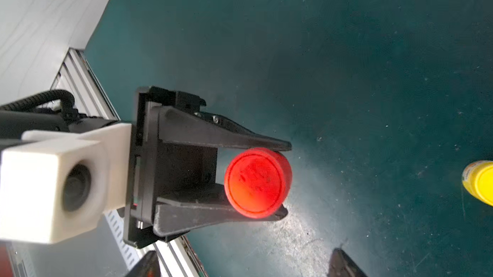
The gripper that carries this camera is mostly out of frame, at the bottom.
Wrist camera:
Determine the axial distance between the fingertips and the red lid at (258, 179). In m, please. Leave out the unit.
0.038

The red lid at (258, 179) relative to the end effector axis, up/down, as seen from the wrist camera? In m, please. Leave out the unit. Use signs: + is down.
-0.009

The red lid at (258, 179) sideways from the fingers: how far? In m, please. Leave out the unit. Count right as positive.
0.009

